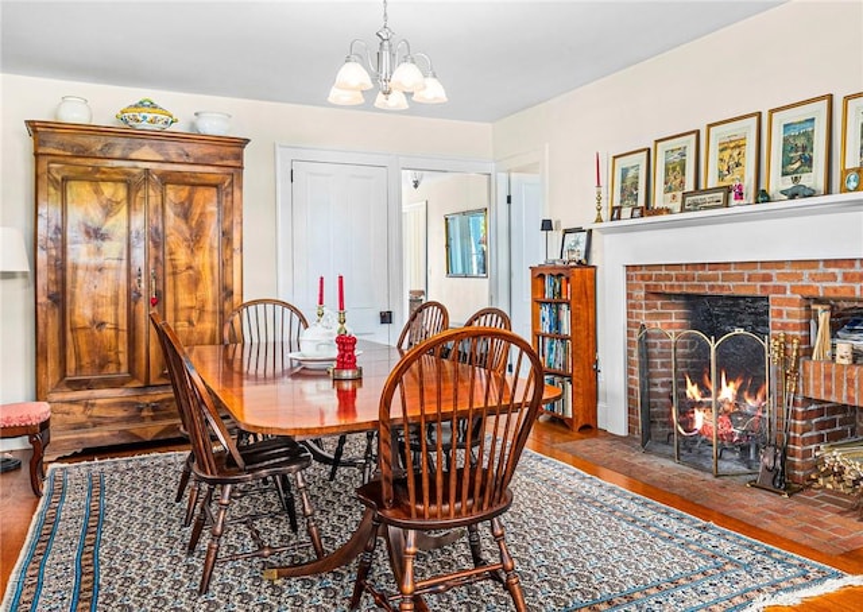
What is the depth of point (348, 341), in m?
2.414
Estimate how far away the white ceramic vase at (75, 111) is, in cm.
406.6
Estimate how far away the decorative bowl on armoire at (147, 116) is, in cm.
416.0
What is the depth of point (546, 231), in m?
4.904
